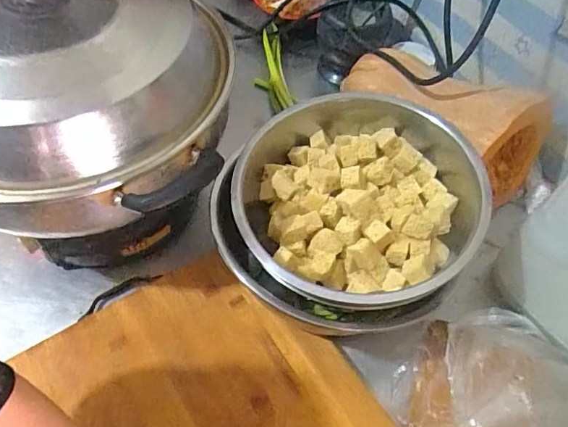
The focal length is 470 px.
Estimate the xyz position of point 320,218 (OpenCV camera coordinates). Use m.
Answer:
(0.040, 0.006, 0.514)

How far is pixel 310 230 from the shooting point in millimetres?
509

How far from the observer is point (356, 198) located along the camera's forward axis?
1.681 feet

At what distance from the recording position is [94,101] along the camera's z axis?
0.41m

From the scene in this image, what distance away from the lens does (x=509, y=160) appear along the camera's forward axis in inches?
25.12

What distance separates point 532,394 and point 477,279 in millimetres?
238

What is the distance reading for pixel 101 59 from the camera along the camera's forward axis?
16.18 inches

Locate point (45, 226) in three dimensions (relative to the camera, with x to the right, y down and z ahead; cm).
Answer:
(-22.5, 1.3, 44.3)

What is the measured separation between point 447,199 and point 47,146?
40.8 centimetres

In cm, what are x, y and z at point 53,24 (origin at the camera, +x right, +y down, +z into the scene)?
(-20.5, -16.7, 41.7)

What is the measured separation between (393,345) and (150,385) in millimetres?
285

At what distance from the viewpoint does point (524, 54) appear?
64.0 cm

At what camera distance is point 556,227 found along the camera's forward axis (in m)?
0.50

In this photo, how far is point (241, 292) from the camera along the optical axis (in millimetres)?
581

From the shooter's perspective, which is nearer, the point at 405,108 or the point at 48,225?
the point at 48,225

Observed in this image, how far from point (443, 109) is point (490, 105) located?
5.7cm

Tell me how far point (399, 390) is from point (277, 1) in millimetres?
699

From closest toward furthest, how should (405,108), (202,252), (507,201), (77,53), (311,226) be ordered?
(77,53) < (311,226) < (405,108) < (202,252) < (507,201)

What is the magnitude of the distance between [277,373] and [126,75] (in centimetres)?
35.1

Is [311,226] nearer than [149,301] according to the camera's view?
Yes

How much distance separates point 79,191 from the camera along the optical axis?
405mm

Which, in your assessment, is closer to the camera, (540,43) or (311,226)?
(311,226)

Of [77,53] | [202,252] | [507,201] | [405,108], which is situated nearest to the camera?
[77,53]
